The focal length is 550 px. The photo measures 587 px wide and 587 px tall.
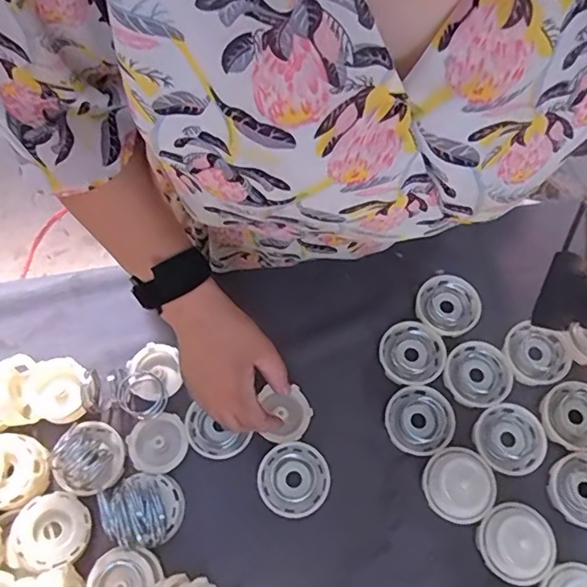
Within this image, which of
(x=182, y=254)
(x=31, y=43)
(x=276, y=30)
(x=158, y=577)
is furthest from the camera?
(x=158, y=577)

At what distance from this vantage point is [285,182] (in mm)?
280

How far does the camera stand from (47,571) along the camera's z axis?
1.395 ft

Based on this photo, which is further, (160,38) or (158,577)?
(158,577)

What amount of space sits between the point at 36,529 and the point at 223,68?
0.395 m

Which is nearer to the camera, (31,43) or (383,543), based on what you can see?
(31,43)

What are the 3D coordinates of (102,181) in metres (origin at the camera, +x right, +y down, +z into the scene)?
(-0.123, -0.072, 0.350)

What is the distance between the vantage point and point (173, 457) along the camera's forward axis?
18.99 inches

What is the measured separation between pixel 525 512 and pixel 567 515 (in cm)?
5.3

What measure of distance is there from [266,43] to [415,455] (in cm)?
38.2

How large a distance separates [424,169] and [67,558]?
1.310ft

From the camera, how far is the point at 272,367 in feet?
1.399

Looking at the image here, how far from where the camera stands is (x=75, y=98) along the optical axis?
30.3cm

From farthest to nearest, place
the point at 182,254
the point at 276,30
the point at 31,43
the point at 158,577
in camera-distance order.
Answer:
the point at 158,577 → the point at 182,254 → the point at 31,43 → the point at 276,30

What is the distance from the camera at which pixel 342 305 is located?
0.543m

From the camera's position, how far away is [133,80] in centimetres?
24.8

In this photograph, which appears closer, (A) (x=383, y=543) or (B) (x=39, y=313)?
(A) (x=383, y=543)

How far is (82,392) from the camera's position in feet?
1.567

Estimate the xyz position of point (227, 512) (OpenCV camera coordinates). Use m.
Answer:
(-0.057, 0.187, 0.465)

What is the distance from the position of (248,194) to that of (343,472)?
0.290 metres

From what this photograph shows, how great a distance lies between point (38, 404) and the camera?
19.02 inches

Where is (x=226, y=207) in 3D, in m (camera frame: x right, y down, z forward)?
(-0.040, -0.051, 0.326)

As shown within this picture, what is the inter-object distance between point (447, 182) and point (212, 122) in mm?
127
